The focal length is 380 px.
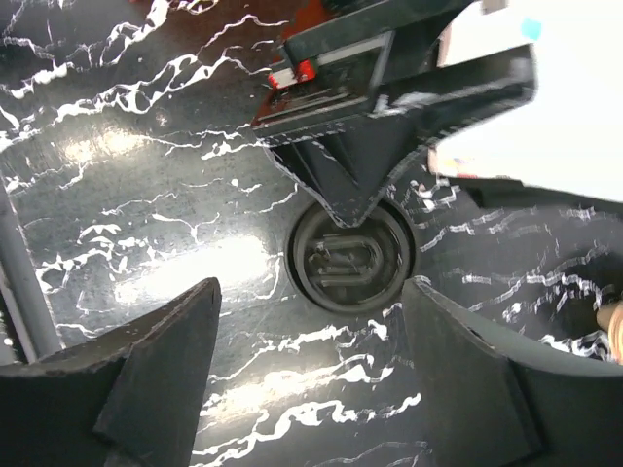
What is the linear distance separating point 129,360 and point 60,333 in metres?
0.343

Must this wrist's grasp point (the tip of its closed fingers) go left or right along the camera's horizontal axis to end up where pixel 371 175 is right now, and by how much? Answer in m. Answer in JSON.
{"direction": "right", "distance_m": 0.028}

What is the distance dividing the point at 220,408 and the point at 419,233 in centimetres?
25.0

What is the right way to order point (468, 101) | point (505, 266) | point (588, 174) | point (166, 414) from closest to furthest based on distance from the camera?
point (166, 414)
point (468, 101)
point (588, 174)
point (505, 266)

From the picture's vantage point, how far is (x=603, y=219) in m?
0.356

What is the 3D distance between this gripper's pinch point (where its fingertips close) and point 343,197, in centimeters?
6.2

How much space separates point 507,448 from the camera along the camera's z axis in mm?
70

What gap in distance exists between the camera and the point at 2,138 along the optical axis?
329 mm

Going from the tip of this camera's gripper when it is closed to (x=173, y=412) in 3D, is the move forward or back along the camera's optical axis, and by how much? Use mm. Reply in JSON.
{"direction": "back", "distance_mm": 50}

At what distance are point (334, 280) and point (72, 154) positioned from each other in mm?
256

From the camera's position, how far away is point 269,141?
0.507ft

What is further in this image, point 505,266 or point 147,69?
point 505,266

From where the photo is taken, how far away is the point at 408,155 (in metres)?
0.154

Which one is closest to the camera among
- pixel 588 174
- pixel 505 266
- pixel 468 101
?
pixel 468 101

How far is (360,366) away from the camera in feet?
1.188

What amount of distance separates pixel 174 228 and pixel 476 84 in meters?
0.289

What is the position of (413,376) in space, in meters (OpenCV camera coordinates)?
(0.094, 0.133, 0.365)

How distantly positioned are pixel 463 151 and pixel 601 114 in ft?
0.349

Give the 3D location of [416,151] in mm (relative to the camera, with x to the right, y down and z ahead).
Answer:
(39, -34, 148)

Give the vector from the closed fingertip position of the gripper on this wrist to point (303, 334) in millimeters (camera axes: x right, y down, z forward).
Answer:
(-10, 71, 207)

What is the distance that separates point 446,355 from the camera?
100mm

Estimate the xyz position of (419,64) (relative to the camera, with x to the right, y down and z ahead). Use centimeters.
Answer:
(5.9, -9.9, 21.7)

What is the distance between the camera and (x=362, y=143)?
0.162 metres

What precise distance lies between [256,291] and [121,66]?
0.229m

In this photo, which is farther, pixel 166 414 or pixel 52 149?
pixel 52 149

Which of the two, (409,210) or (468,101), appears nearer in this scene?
(468,101)

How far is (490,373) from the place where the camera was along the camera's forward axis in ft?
0.249
